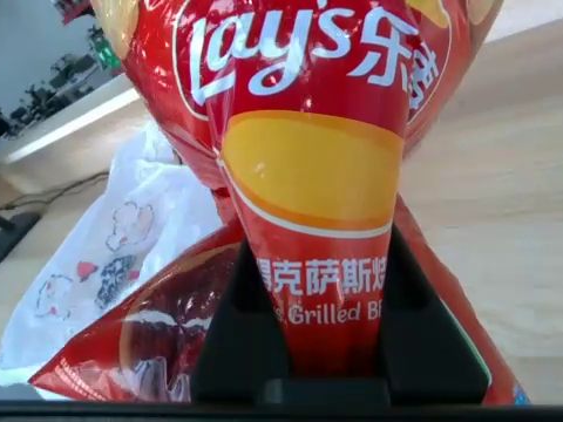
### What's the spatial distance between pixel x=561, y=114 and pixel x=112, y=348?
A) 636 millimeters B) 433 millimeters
B

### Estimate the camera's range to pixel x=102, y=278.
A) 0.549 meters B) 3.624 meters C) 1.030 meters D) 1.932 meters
A

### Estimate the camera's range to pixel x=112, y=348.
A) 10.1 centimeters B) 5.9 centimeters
A

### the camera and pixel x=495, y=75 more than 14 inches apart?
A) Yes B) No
A

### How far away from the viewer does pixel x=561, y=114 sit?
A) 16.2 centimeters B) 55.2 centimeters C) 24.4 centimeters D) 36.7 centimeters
D

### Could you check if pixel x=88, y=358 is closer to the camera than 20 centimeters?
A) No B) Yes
B

